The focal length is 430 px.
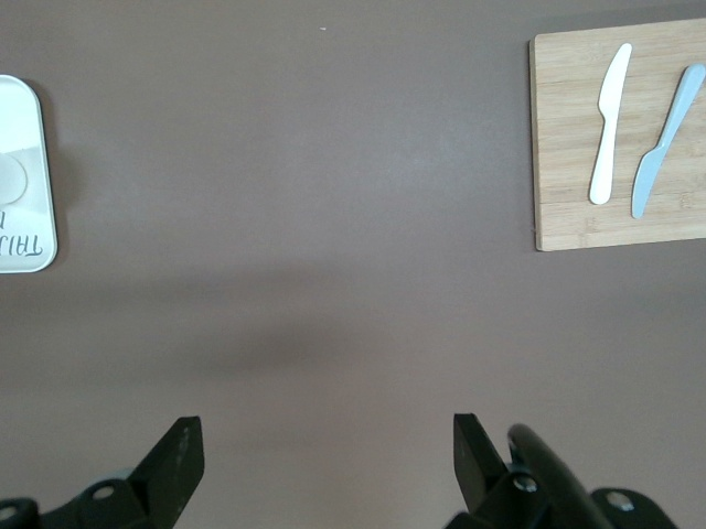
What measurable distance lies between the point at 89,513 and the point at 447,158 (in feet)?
1.526

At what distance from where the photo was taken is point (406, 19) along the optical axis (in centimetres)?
47.0

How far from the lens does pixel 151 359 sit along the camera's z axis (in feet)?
1.712

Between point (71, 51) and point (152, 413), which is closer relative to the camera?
point (71, 51)

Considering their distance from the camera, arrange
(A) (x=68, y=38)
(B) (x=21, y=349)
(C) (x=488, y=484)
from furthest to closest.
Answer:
(B) (x=21, y=349) > (A) (x=68, y=38) > (C) (x=488, y=484)

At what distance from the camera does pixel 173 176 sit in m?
0.492

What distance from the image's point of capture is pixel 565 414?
1.752 ft

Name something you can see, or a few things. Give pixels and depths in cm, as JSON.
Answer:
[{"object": "tray", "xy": [33, 220], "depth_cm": 49.6}, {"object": "cutting board", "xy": [563, 165], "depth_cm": 47.9}]

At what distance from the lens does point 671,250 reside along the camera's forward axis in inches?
19.95

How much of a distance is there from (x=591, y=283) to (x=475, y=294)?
14.1cm

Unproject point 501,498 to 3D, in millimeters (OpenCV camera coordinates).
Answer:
(34, 55, 100)

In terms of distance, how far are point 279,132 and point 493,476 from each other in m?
0.445

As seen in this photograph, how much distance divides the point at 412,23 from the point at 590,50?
19.7 cm

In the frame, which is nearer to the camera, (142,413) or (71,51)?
(71,51)

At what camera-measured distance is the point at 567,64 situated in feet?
1.522

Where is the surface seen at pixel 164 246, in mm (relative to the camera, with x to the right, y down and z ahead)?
(-226, -24, 503)

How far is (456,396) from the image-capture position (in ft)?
1.737

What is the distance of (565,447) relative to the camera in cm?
54.0
